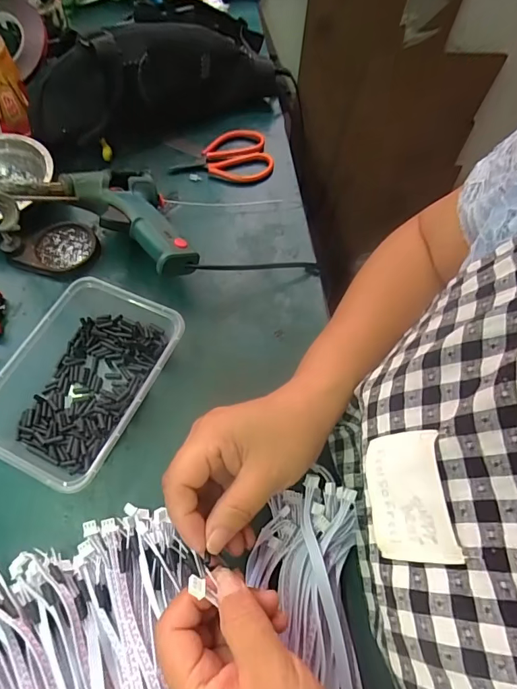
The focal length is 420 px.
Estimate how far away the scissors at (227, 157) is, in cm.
47.7
